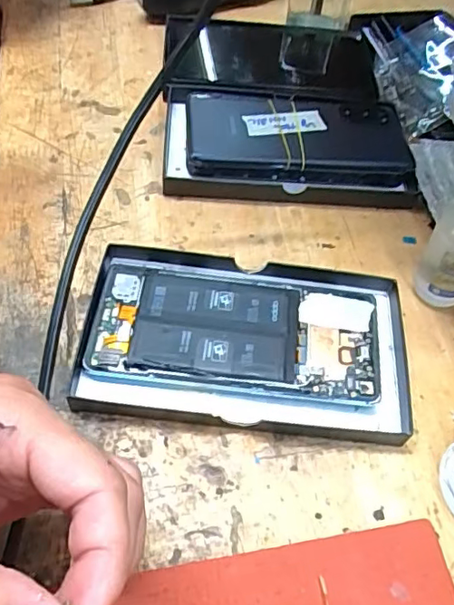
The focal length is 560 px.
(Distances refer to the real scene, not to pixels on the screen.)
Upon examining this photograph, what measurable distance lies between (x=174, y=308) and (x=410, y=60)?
0.285m

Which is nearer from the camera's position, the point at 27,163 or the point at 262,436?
the point at 262,436

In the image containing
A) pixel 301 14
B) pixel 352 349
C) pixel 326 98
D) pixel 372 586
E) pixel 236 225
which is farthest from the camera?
pixel 301 14

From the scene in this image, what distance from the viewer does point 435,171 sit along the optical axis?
36.6cm

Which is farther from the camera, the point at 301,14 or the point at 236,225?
the point at 301,14

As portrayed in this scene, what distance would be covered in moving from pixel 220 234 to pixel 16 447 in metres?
0.221

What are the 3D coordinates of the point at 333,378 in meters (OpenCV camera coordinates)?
(0.058, 0.041, 0.302)

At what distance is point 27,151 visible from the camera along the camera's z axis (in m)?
0.395

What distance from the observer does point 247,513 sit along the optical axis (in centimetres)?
27.3

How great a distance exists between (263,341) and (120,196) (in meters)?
0.149

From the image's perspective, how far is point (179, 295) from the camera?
0.324 meters

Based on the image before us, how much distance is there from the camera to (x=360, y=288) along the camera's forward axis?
338 mm

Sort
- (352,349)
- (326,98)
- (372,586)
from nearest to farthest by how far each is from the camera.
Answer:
(372,586) → (352,349) → (326,98)

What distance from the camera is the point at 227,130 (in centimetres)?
38.5

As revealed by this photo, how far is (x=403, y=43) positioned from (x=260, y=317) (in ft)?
0.908

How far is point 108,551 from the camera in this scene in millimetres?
167

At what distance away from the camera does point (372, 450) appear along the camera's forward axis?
294 millimetres

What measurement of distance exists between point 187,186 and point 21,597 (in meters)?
0.275

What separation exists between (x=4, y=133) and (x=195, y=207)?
150 mm

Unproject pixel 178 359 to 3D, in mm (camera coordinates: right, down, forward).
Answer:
(-26, 30, 303)

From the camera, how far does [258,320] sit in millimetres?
318

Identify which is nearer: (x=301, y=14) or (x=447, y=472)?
(x=447, y=472)

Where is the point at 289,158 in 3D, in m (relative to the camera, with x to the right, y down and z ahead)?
(0.041, -0.095, 0.370)
